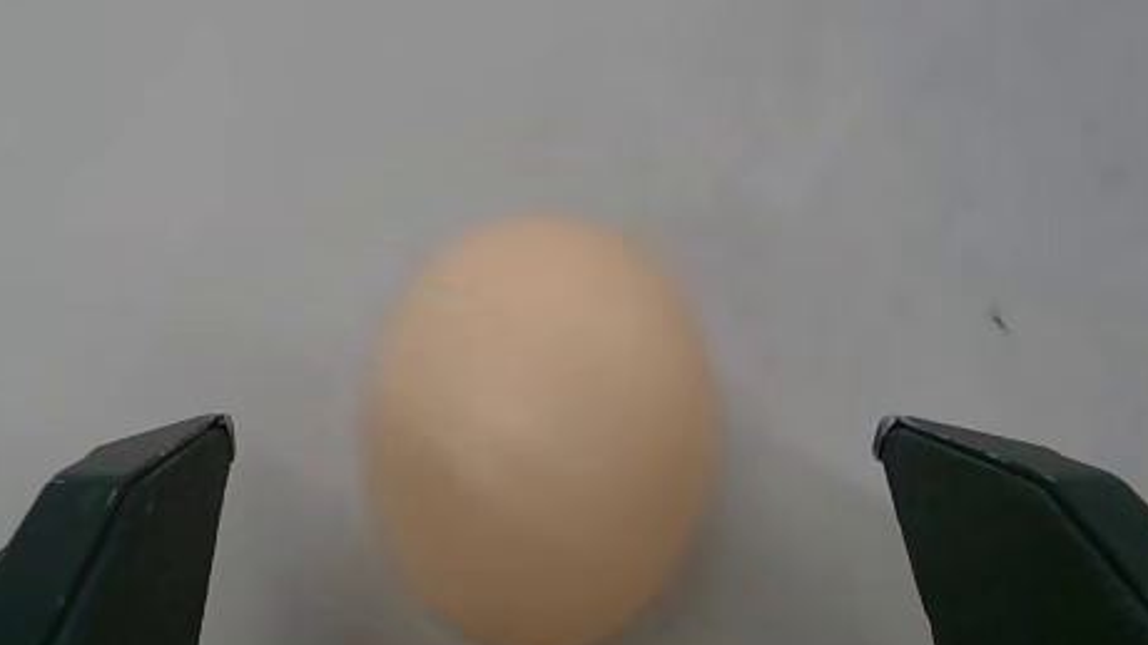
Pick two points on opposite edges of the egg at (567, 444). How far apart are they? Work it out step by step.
Real span ≈ 4.2 cm
Edges: (369, 398), (716, 479)
Span in the image = √((716 − 369)² + (479 − 398)²) = 356 px
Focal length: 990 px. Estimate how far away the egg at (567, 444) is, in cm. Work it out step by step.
Depth = focal length × real span ÷ span in the image = 990 × 4.2 ÷ 356 = 11.7 cm
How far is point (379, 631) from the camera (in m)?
0.109
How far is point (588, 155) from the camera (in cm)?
14.5
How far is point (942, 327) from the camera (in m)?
0.137
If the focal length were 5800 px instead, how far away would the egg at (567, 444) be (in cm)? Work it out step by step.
Depth = focal length × real span ÷ span in the image = 5800 × 4.2 ÷ 356 = 68.4 cm
